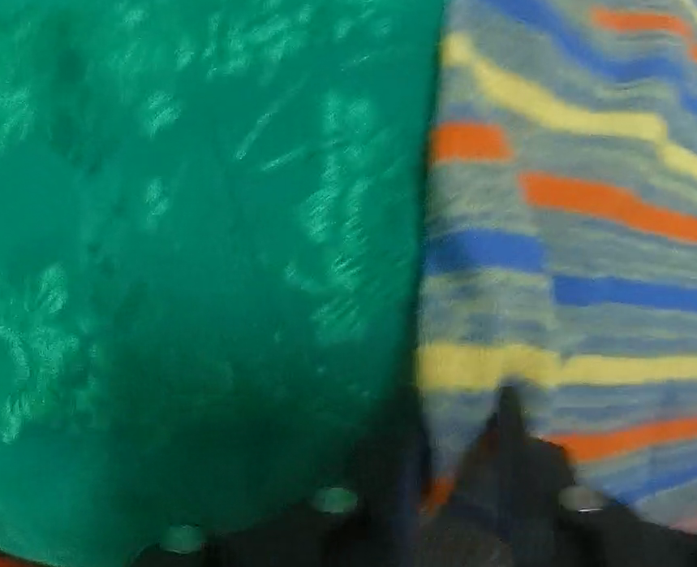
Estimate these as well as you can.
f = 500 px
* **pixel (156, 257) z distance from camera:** 0.124 metres
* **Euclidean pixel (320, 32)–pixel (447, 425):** 0.114 metres
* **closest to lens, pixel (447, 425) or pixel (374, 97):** Pixel (447, 425)
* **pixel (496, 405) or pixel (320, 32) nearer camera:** Pixel (496, 405)
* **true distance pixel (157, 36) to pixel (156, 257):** 0.063 metres
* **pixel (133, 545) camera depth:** 0.116 metres
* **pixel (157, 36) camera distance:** 0.126 metres
